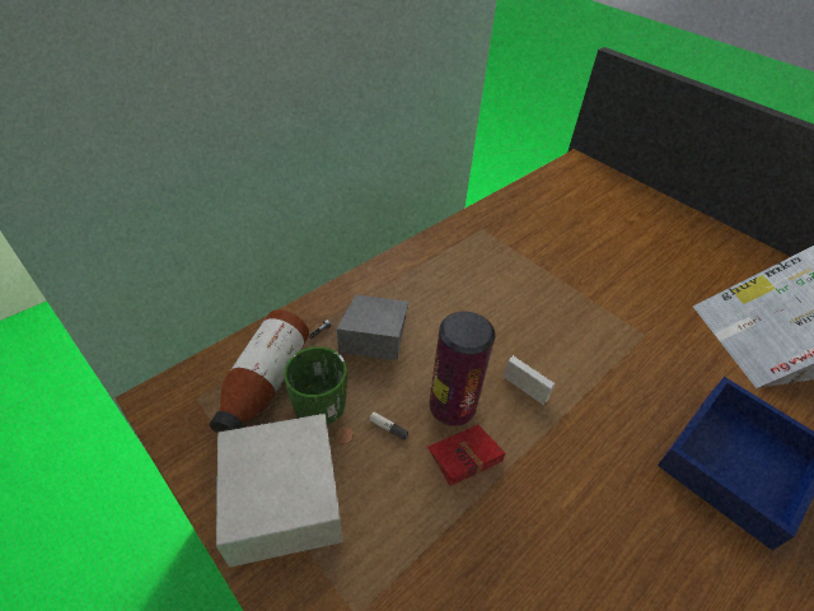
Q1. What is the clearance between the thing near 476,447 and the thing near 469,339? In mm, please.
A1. 6

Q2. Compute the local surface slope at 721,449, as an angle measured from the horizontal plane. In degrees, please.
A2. 0

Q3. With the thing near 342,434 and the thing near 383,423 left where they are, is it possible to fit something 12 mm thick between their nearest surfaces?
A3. yes

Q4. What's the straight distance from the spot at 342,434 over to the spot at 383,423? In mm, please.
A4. 45

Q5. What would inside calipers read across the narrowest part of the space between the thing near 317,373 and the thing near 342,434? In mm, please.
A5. 10

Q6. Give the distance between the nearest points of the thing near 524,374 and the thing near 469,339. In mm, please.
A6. 49

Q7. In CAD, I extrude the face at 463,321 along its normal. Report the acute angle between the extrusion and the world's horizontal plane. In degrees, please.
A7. 90

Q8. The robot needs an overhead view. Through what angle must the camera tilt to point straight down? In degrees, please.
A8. 44

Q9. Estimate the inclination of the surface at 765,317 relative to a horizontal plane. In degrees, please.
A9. 36

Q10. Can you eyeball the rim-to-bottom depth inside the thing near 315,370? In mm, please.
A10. 58

